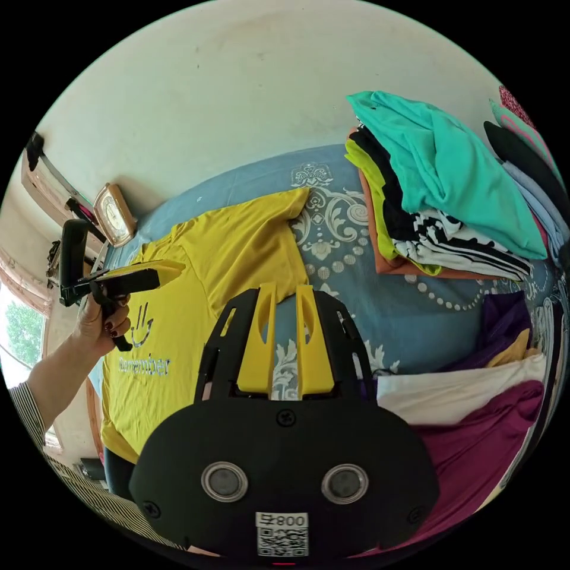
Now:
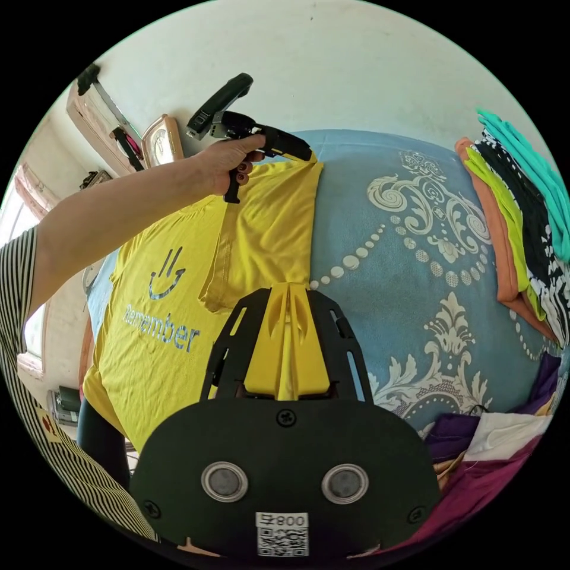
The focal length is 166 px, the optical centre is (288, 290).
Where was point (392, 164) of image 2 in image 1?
[284, 187]
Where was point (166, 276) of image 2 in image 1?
[142, 327]
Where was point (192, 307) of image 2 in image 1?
[163, 344]
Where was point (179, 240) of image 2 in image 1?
[144, 297]
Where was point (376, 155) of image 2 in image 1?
[271, 183]
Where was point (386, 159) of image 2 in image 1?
[279, 184]
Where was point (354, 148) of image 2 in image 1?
[255, 182]
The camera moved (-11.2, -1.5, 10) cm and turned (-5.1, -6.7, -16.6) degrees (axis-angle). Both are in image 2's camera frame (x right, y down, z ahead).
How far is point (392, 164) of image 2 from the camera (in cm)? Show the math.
Match in image 1: (284, 187)
Lens distortion: too large to triangulate
Depth: about 25.3 cm
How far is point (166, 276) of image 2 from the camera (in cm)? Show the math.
Match in image 1: (142, 327)
Lens distortion: too large to triangulate
Depth: about 30.9 cm
